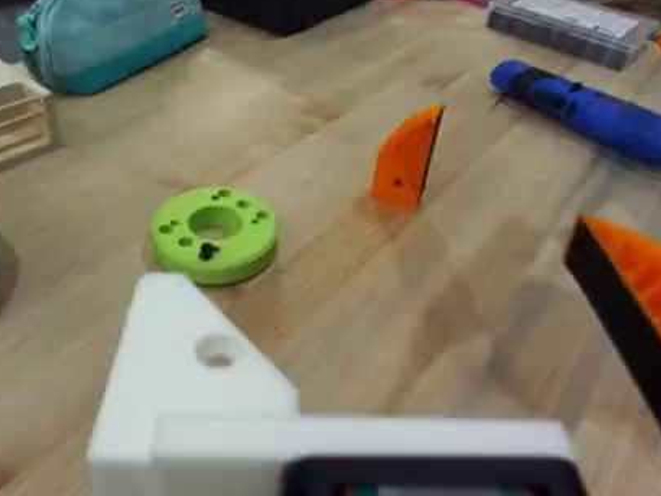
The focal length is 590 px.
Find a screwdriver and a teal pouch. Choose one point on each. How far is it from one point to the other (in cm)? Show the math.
Screwdriver: at (616, 122), depth ≈ 55.7 cm
Teal pouch: at (111, 21), depth ≈ 59.5 cm
Offset across the image ≈ 49.9 cm
Depth offset = 59.5 - 55.7 = 3.8 cm
Straight-line distance = sqrt(offset across the image^2 + depth offset^2) = sqrt(49.9^2 + 3.8^2) = 50.0 cm
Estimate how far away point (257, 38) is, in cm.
73.8
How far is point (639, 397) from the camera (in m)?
0.352
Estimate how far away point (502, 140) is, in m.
0.580
